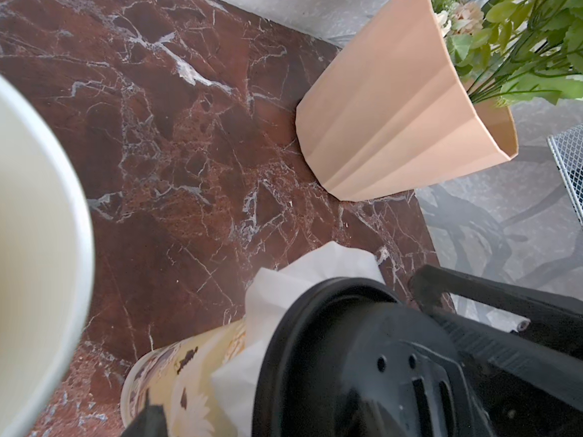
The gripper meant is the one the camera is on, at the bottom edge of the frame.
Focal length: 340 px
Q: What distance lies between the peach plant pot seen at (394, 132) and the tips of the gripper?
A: ~29.7 cm.
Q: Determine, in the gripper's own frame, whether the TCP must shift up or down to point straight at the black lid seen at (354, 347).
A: Up.
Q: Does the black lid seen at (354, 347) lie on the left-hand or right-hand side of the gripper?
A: Right.
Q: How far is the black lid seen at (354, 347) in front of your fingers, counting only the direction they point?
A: ~0.6 cm.
